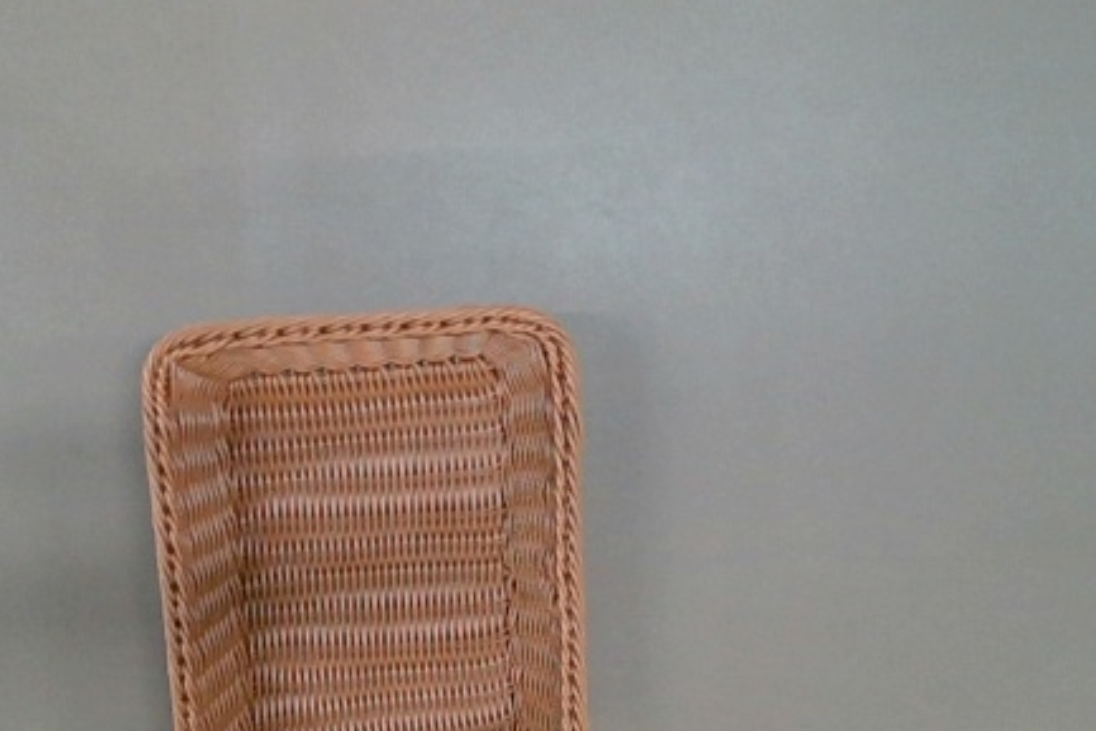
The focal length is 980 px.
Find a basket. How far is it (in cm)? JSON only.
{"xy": [365, 476], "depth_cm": 61.4}
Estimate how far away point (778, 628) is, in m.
0.640
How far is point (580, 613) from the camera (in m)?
0.575
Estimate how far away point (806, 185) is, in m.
0.593
